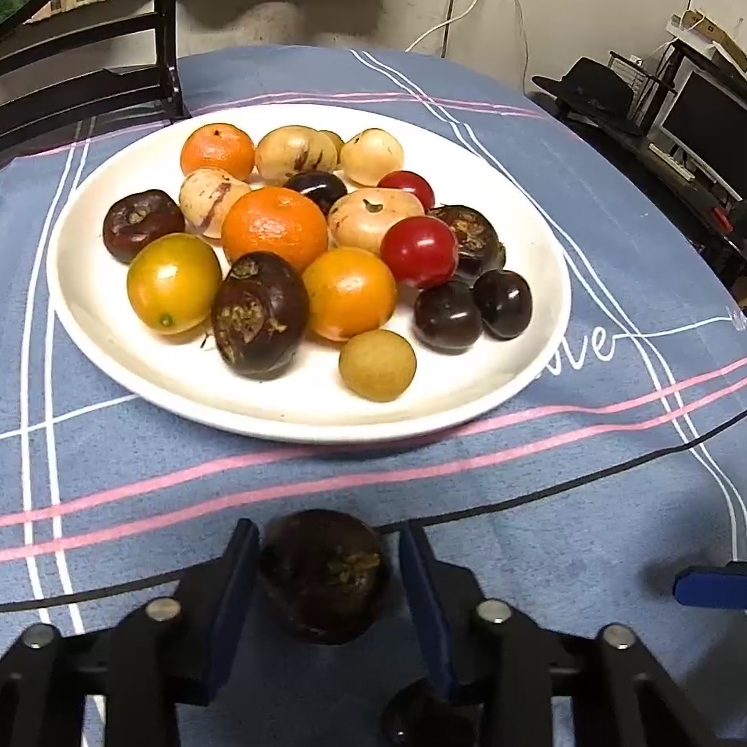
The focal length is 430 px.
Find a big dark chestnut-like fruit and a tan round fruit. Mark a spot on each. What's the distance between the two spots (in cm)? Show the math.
Big dark chestnut-like fruit: pixel (259, 311), depth ≈ 13.8 cm
Tan round fruit: pixel (375, 361), depth ≈ 14.8 cm
Difference in the image plane ≈ 4.3 cm
Depth difference = 14.8 − 13.8 = 1.0 cm
Total distance = √(difference in the image plane² + depth difference²) = √(4.3² + 1.0²) = 4.4 cm
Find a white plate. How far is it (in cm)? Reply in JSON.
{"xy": [306, 406], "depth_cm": 15.7}
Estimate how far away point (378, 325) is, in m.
0.158
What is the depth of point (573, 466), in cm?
16.2
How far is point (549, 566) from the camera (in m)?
0.144
